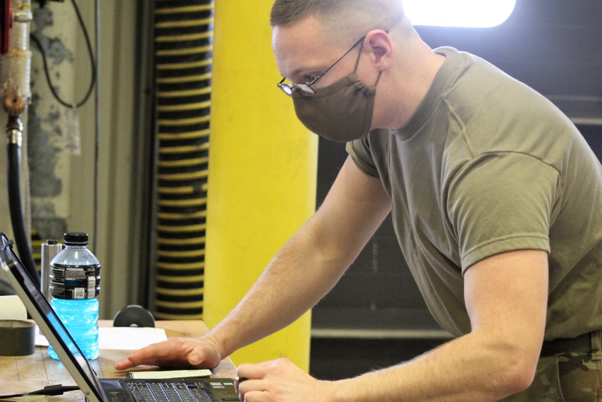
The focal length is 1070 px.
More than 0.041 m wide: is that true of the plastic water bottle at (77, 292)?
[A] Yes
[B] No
[A]
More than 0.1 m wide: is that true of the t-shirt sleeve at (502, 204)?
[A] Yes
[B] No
[A]
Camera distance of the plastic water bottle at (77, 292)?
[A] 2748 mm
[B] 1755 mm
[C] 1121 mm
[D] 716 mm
[B]
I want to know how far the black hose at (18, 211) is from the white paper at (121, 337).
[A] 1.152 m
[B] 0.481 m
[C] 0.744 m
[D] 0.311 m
[B]
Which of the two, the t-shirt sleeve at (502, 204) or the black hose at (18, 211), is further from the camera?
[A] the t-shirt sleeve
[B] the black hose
[B]
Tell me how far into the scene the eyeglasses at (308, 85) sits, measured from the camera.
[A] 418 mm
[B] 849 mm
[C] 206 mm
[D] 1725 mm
[D]
